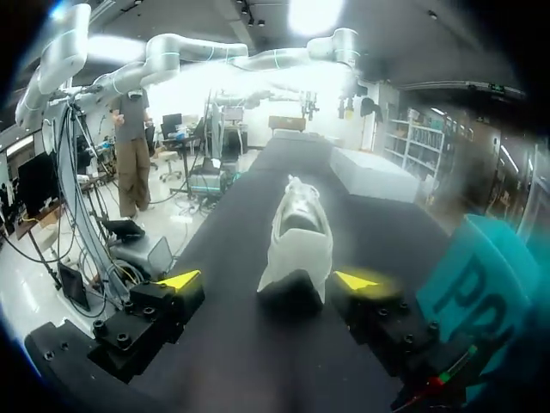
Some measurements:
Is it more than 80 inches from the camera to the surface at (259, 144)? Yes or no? Yes.
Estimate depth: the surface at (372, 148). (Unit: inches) Maybe 166.5 inches.
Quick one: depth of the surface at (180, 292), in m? Its depth is about 0.079 metres.
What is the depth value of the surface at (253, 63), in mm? Approximately 623 millimetres.
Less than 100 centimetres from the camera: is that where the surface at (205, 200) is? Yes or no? No.
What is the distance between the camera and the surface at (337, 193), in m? It's roughly 0.560 metres from the lens.
